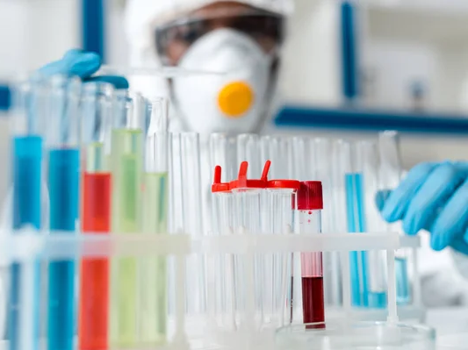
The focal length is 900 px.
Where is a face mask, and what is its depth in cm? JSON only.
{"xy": [225, 89], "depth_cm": 93.0}
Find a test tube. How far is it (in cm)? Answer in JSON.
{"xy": [126, 217], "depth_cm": 51.3}
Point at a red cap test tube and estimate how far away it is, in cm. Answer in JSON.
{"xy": [312, 260], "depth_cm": 57.8}
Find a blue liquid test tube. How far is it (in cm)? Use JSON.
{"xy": [353, 219], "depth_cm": 66.9}
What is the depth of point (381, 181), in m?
0.71
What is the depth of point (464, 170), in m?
0.73
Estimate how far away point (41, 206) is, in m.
0.50
